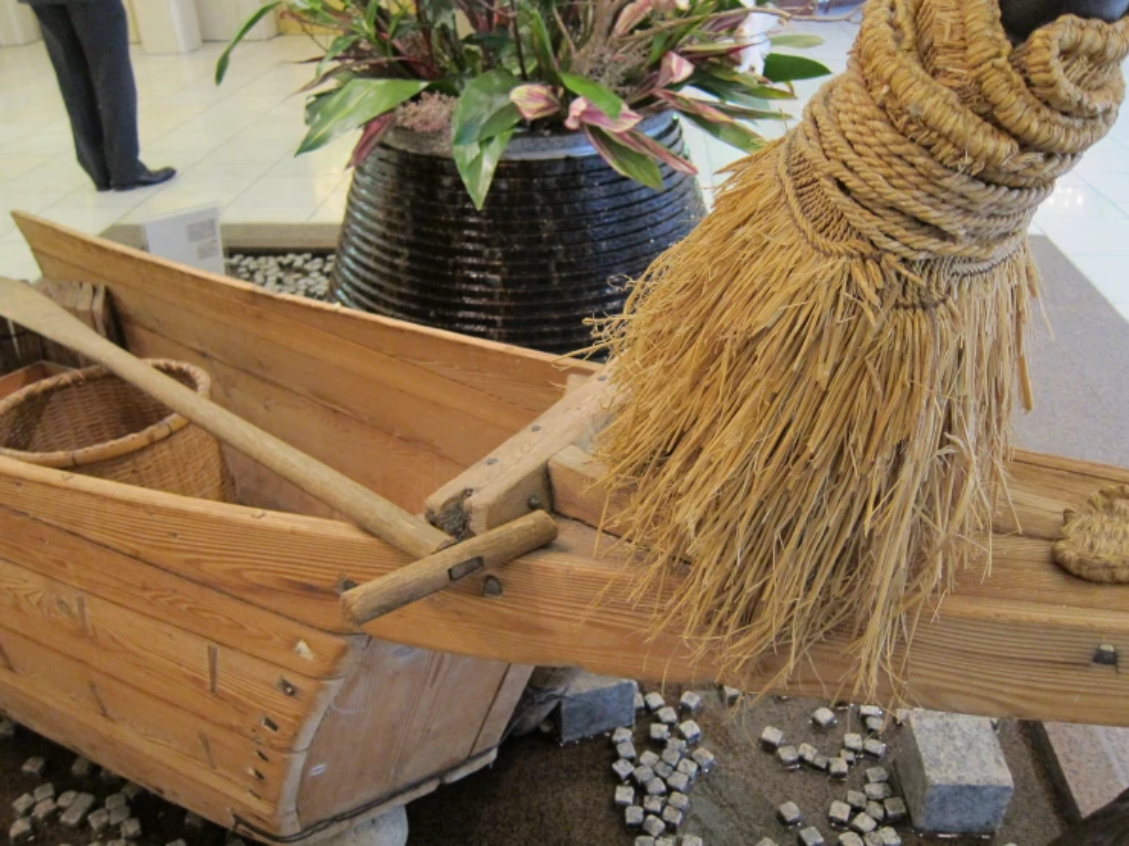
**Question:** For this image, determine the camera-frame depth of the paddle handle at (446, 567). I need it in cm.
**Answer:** 143.8 centimeters.

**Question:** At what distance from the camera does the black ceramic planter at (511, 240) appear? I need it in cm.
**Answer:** 214.4 centimeters.

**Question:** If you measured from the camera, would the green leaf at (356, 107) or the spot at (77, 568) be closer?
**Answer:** The spot at (77, 568).

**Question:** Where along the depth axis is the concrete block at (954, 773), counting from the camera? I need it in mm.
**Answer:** 1892 millimeters.

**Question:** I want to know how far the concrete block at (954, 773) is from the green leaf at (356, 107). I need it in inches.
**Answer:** 45.7 inches.

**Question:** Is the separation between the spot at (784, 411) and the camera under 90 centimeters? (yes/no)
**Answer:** No.

